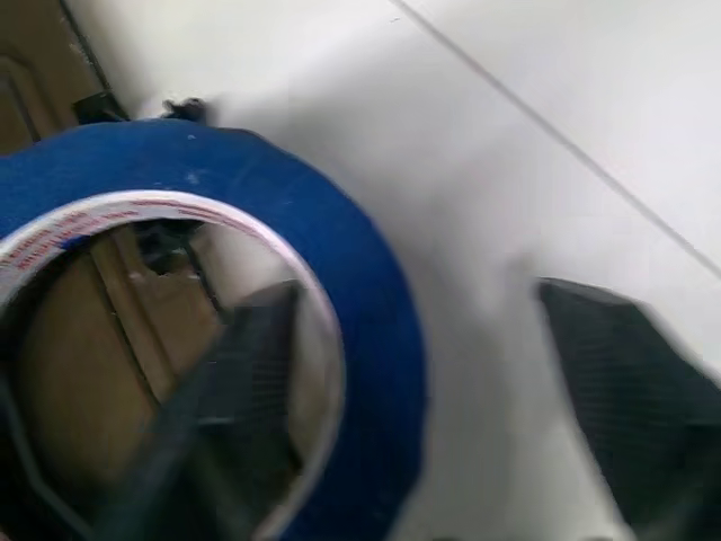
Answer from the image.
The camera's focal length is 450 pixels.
checking depth order, the spot at pixel (473, 220) or the spot at pixel (32, 491) nearer the camera? Answer in a sentence. That's the spot at pixel (32, 491).
Please tell me the depth of the spot at pixel (371, 86) as seen from the camera. In cm, please. Tell me briefly. Roughly 15.3 cm.
the spot at pixel (314, 215) further from lens than the spot at pixel (320, 97)
Return a boolean. false
Please tell me the depth of the spot at pixel (381, 342) as seen from the camera. In cm, please. Tell me briefly. Depth: 9.3 cm.
Checking: how far is the spot at pixel (314, 215) from the spot at pixel (473, 220)? In cm, please. Tell me briefly. approx 6.1 cm
How far from the camera would you say the spot at pixel (375, 327) is? In cm, please. Tell me briefly. Around 9.4 cm.
